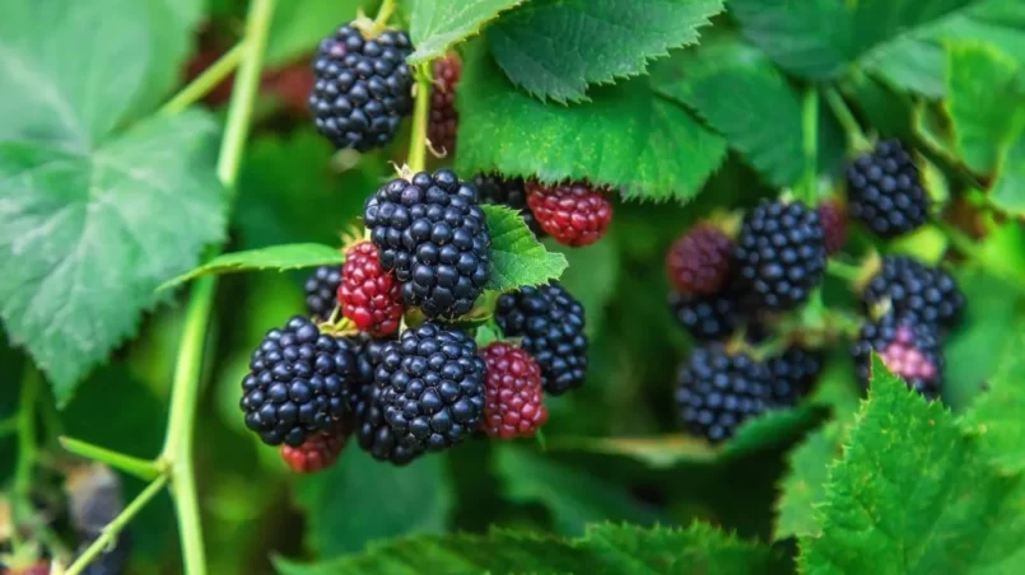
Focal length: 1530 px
distance from camera to the red berry on stem at (512,393)?
Answer:
26.5 centimetres
How far into the scene is the blackberry stem at (205,80), counting from the camera?
Answer:
35.6 centimetres
Range to the green leaf at (596,145)?
Answer:
28.0 centimetres
